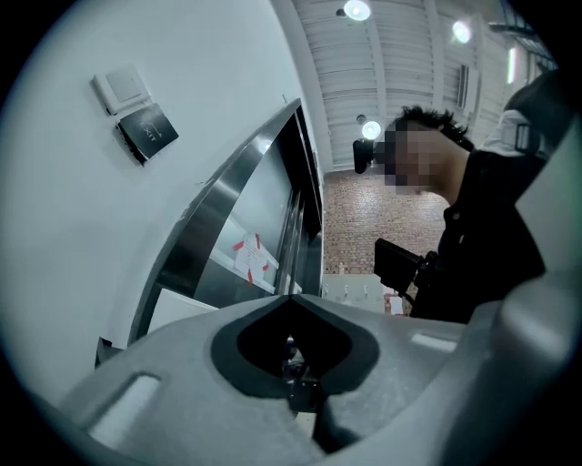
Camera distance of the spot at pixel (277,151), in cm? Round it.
126cm
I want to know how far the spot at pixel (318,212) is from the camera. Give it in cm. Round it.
214cm
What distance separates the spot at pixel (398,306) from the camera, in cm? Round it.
174cm
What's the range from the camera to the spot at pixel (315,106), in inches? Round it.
119in
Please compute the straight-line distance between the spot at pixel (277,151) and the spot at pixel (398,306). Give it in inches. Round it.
111in
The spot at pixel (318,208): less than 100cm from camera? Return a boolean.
false
